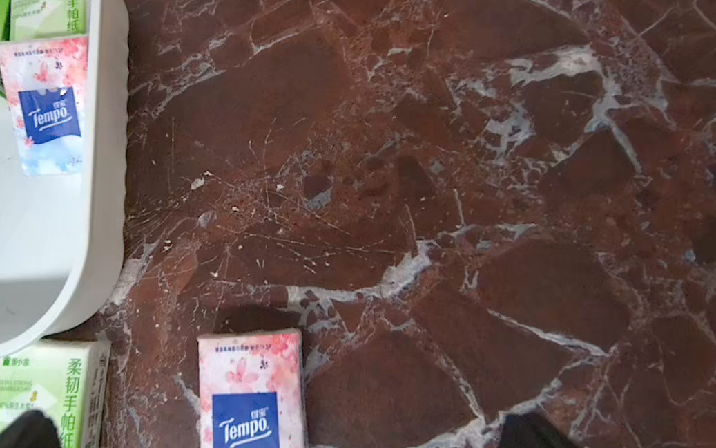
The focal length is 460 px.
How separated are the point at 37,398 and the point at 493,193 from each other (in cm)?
26.8

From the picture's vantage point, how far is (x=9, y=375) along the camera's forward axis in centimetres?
23.0

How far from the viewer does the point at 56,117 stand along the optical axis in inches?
9.36

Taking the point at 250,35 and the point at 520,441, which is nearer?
the point at 520,441

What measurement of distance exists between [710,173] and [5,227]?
1.364ft

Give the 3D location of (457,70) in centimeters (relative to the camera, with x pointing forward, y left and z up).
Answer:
(29.5, -5.9, 9.0)

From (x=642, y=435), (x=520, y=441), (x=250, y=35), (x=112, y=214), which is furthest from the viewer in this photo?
(x=250, y=35)

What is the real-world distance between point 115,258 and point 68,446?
8.9cm

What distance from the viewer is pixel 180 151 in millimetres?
282

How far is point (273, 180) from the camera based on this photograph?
0.281 meters

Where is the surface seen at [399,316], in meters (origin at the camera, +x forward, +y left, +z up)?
(0.272, -0.020, -0.046)

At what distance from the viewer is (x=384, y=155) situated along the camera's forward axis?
28.6cm

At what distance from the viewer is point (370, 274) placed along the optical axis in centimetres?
27.4

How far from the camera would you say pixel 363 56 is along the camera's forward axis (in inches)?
11.64

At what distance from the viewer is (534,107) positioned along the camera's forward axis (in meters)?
0.293

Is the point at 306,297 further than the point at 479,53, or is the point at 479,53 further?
the point at 479,53

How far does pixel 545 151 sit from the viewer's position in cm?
28.9

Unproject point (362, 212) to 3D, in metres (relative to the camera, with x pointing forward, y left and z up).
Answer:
(0.280, 0.000, 0.008)

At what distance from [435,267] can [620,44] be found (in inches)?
6.66

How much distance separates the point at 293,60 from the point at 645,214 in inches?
8.49

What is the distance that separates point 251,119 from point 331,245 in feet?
0.297

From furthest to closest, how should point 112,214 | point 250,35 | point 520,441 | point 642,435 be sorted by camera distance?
point 250,35, point 642,435, point 112,214, point 520,441

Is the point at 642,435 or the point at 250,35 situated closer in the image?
the point at 642,435
